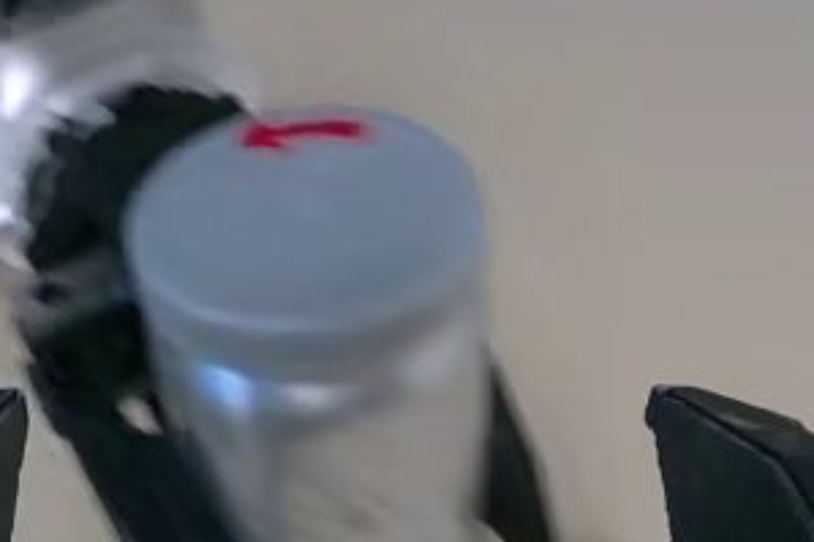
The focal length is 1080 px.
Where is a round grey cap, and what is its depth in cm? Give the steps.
Position in the image: (300, 235)
Opposite edges: (128, 265), (479, 204)
Apparent size = √((479 − 128)² + (265 − 204)²) = 356 px
Real size ≈ 4.6 cm
Distance from the camera = focal length × real size ÷ apparent size = 1080 × 4.6 ÷ 356 = 14.0 cm
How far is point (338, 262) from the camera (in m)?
0.13
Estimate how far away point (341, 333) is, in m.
0.13
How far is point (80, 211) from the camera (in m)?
0.19
